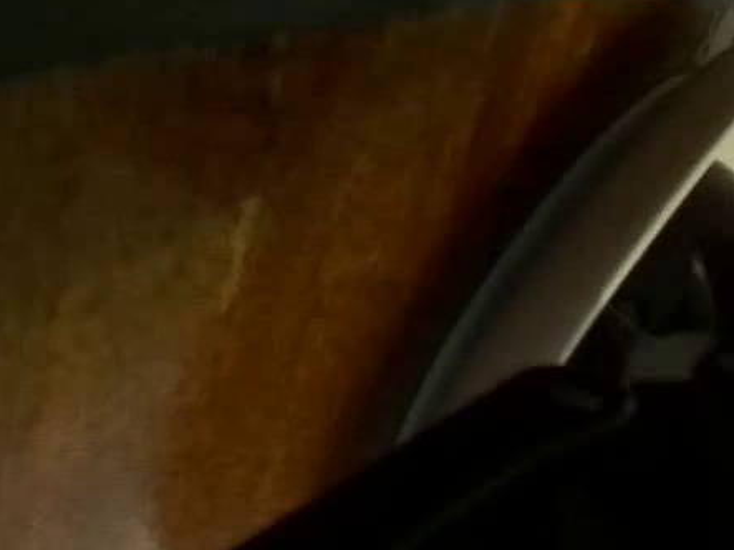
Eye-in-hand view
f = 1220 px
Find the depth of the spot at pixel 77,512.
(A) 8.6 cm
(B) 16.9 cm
(B) 16.9 cm
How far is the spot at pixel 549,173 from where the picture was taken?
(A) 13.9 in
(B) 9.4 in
(B) 9.4 in
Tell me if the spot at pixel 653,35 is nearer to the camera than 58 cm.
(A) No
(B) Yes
(B) Yes
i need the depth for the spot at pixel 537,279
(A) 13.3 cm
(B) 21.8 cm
(B) 21.8 cm
